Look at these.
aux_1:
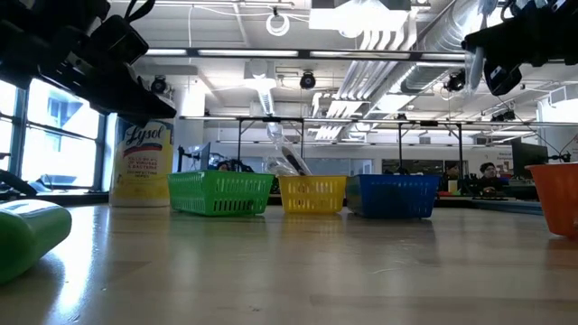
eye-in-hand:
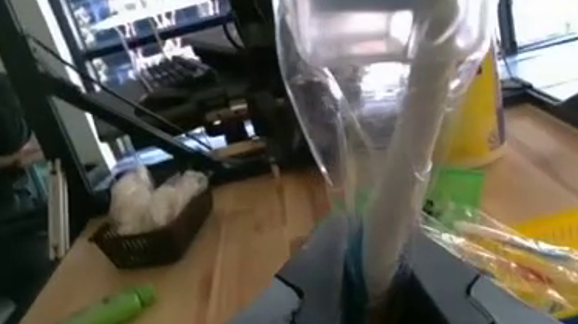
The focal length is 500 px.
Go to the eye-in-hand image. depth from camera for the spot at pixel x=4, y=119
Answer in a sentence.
The z-distance from the camera to the spot at pixel x=4, y=119 is 150.1 centimetres.
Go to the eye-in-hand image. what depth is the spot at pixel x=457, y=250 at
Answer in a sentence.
The spot at pixel x=457, y=250 sits 37.4 centimetres from the camera.
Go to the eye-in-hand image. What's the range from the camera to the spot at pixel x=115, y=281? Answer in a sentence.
Along the camera's viewing axis, the spot at pixel x=115, y=281 is 61.5 centimetres out.
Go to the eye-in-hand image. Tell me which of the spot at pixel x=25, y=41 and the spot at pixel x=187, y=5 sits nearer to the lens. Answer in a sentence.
For the spot at pixel x=25, y=41 versus the spot at pixel x=187, y=5, closer to the camera is the spot at pixel x=25, y=41.
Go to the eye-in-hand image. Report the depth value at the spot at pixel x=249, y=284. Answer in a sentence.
The range from the camera to the spot at pixel x=249, y=284 is 53.0 centimetres.
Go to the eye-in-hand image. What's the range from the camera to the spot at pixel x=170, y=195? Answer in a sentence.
The spot at pixel x=170, y=195 lies at roughly 64.6 centimetres from the camera.
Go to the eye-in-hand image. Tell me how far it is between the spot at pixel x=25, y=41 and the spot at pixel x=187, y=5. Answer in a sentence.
The distance from the spot at pixel x=25, y=41 to the spot at pixel x=187, y=5 is 276.9 centimetres.
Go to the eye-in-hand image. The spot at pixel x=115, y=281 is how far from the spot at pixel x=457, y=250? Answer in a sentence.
Measured in 3D, the distance from the spot at pixel x=457, y=250 to the spot at pixel x=115, y=281 is 42.0 centimetres.
